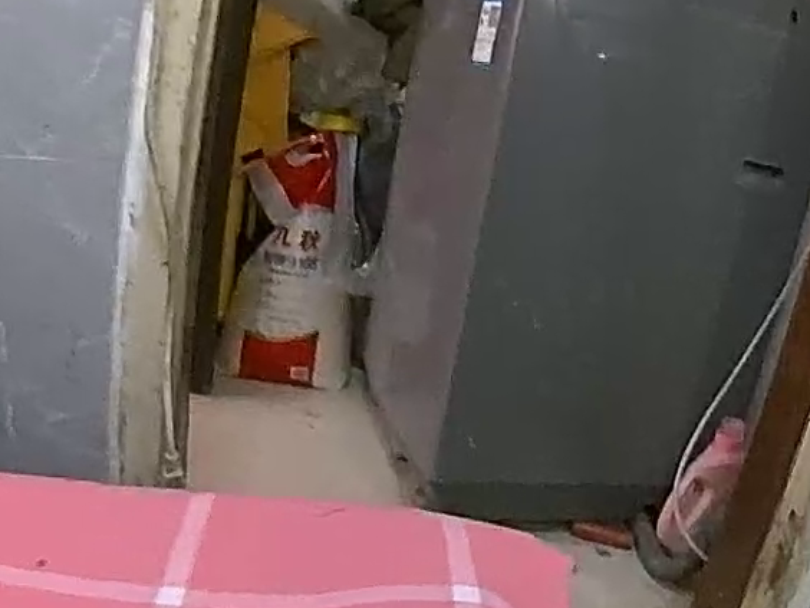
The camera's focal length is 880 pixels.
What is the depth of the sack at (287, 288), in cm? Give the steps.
Real size ≈ 44.8 cm
Endpoints: (284, 384), (293, 143)
Apparent size = sqrt((293 - 284)^2 + (384 - 143)^2) = 241 px
Depth = focal length * real size / apparent size = 880 * 44.8 / 241 = 163.6 cm
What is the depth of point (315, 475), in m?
1.368
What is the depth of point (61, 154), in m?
0.599
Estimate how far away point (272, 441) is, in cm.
143.8
